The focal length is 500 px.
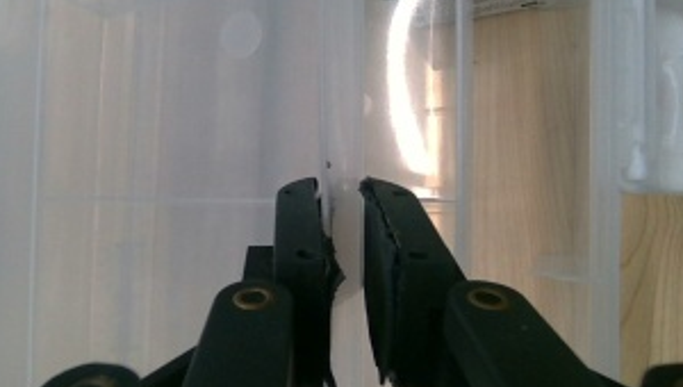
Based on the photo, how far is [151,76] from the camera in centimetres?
22.5

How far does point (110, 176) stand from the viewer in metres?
0.229

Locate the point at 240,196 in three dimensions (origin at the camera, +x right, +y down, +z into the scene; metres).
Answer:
(-0.042, 0.001, 0.200)

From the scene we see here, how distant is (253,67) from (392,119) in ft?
0.321

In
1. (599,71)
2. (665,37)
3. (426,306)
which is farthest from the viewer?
(665,37)

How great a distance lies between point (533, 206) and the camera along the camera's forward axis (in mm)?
250

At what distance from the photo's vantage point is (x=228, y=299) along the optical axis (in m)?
0.073

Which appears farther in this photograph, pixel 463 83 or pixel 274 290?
pixel 463 83

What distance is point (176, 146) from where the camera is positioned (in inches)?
8.48

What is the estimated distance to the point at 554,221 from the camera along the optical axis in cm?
24.6

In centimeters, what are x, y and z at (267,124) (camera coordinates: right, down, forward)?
(-3.0, -2.8, 19.8)

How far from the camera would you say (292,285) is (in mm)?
80

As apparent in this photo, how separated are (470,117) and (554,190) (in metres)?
0.053

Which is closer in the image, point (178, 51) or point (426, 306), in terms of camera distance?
point (426, 306)

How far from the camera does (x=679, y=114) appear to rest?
0.181 metres

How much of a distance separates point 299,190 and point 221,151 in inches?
3.88

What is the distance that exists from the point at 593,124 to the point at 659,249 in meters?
0.106

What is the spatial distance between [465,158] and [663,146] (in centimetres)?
8.8

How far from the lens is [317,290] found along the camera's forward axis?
0.080m

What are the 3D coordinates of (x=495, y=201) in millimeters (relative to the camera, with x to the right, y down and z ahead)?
(76, 4, 256)

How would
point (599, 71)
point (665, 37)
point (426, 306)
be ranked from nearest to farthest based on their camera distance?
point (426, 306) → point (599, 71) → point (665, 37)

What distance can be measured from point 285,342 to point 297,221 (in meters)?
0.033

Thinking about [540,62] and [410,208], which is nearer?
[410,208]
